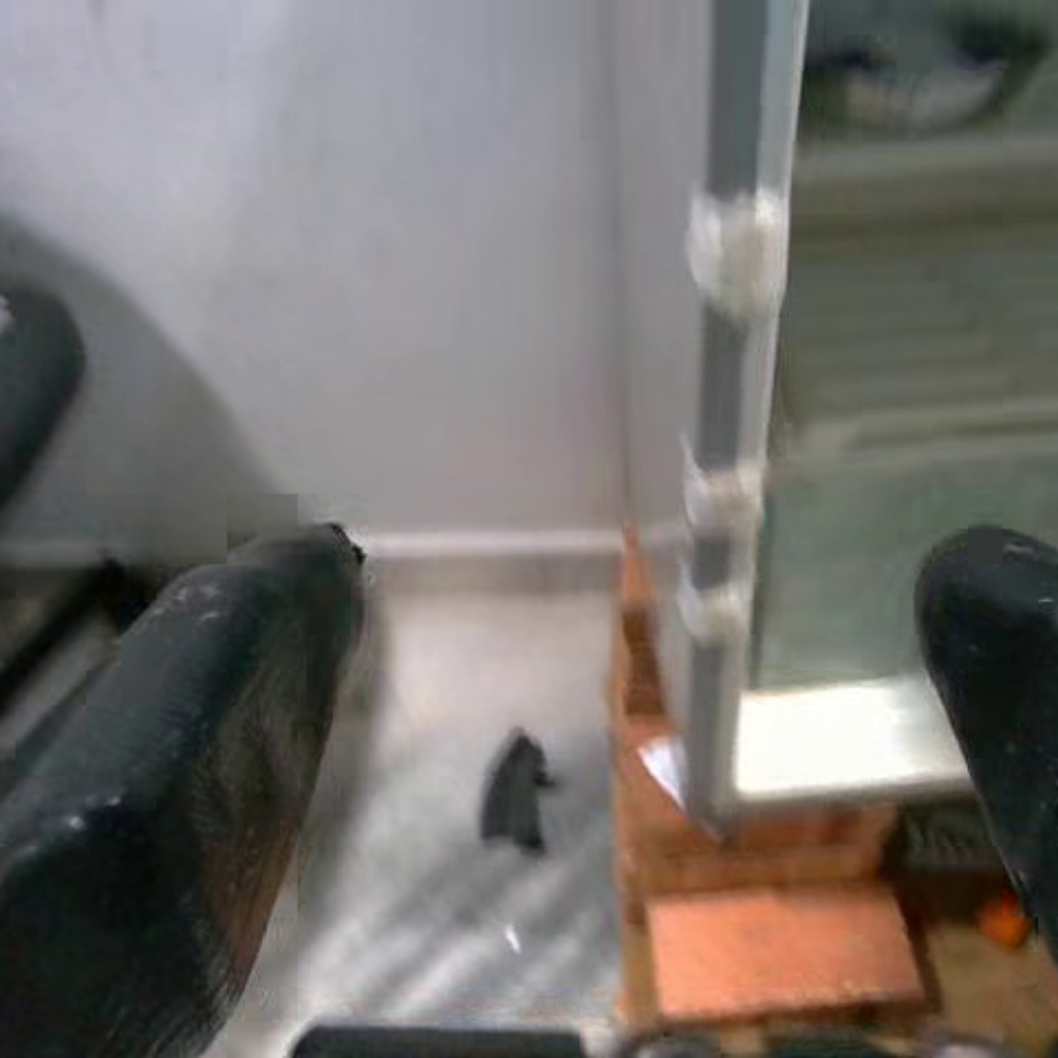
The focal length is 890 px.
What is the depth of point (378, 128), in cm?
74.4
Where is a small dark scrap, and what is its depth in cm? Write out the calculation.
Location: (516, 790)
Edge pixels: (509, 842), (528, 733)
Apparent size = √((528 - 509)² + (842 - 733)²) = 111 px
Physical size ≈ 11.3 cm
Distance = focal length × physical size / apparent size = 890 × 11.3 / 111 = 90.6 cm
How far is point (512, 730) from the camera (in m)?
0.945
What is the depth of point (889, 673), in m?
0.655
